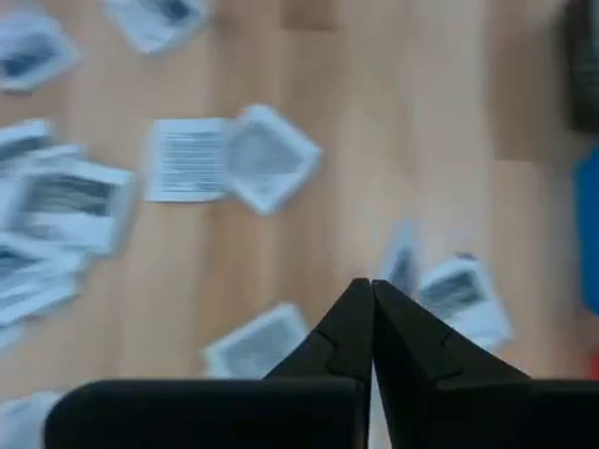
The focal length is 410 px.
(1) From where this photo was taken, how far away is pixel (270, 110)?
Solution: 0.255 m
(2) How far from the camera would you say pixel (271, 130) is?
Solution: 0.252 m
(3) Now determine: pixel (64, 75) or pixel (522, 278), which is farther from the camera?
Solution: pixel (64, 75)
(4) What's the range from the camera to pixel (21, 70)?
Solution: 0.268 m
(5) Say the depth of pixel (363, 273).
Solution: 0.237 m
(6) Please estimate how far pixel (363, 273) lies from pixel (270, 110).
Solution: 0.116 m
